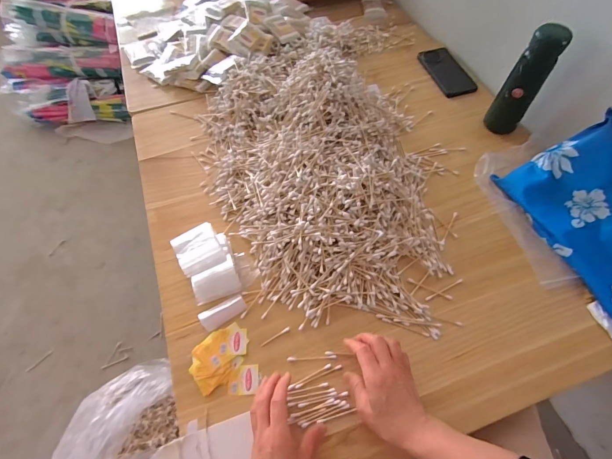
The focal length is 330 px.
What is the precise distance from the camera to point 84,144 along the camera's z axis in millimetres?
1330

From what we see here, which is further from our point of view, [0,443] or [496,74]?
[0,443]

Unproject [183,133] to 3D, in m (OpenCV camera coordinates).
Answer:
(-0.250, -0.196, 0.678)

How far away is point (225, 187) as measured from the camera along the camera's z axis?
0.592 meters

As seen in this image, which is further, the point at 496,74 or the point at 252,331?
the point at 496,74

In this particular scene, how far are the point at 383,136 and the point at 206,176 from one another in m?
0.338

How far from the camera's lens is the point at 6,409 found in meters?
0.876

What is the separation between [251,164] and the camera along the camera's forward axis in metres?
0.597

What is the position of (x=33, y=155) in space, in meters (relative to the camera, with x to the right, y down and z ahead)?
(-1.115, -0.301, 1.351)

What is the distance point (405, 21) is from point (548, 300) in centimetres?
71.3

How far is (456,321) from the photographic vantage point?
0.478 m

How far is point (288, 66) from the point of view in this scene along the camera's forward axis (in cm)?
70.5

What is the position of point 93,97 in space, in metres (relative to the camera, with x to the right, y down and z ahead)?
(-0.846, -0.523, 1.315)

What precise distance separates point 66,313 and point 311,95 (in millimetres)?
958

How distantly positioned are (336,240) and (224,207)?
0.679ft

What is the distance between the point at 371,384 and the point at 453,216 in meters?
0.315

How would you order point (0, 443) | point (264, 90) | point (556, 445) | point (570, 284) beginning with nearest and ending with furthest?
point (570, 284)
point (264, 90)
point (556, 445)
point (0, 443)

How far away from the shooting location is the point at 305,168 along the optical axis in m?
0.541

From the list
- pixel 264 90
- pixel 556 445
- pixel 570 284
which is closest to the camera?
pixel 570 284

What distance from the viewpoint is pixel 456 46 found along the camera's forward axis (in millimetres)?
786

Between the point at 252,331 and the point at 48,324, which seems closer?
the point at 252,331

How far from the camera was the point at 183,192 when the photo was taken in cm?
60.7

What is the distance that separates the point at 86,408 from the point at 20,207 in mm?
876
